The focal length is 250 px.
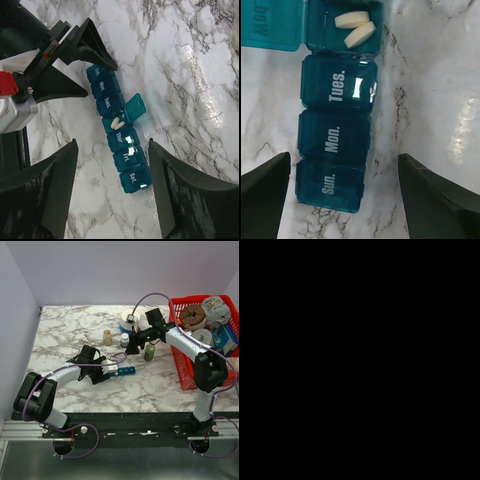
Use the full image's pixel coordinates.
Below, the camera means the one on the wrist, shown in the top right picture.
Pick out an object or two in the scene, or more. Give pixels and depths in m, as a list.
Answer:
- pill organizer [337, 95]: 0.127 m

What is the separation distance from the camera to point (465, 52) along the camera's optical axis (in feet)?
0.448

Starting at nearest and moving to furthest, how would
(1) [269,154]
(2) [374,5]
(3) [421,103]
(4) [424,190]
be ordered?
(4) [424,190] < (2) [374,5] < (3) [421,103] < (1) [269,154]

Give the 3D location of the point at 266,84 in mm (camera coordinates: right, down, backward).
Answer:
(-60, -22, -157)

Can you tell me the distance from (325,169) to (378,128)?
4.1cm

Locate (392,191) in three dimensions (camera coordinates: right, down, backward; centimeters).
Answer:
(2.1, 4.7, -15.8)

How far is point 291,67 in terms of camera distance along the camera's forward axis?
0.500ft

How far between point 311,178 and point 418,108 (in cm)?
7.4

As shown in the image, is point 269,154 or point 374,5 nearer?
point 374,5

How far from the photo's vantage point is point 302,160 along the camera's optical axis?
0.138m

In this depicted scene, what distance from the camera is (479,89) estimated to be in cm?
13.9

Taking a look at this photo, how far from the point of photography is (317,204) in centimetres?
14.1

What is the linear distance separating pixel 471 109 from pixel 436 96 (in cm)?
2.1

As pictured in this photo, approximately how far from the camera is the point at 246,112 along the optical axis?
0.534 ft

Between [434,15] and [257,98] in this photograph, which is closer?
[434,15]

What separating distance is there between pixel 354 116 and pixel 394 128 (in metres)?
0.032

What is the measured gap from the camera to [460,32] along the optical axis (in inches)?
5.33

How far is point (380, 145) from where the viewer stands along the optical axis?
153 millimetres
